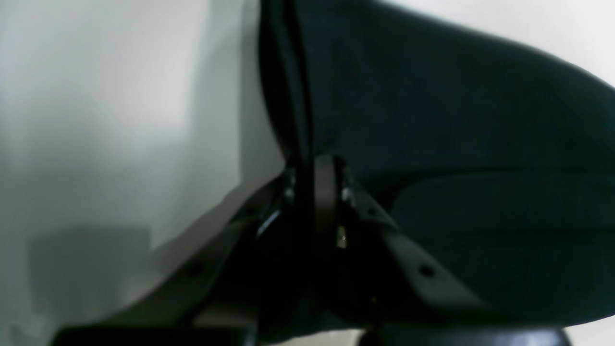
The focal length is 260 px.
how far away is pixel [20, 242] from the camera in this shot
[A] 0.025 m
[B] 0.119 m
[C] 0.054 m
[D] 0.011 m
[B] 0.119 m
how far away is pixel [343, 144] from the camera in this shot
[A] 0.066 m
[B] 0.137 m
[B] 0.137 m
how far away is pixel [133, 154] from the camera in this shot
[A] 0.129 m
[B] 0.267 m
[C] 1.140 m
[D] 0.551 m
[A] 0.129 m
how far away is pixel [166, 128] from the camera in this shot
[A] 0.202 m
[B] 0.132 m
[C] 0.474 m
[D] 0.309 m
[B] 0.132 m
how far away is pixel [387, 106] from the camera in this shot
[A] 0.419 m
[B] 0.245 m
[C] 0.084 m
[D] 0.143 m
[D] 0.143 m
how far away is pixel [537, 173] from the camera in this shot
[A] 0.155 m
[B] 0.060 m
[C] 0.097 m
[A] 0.155 m
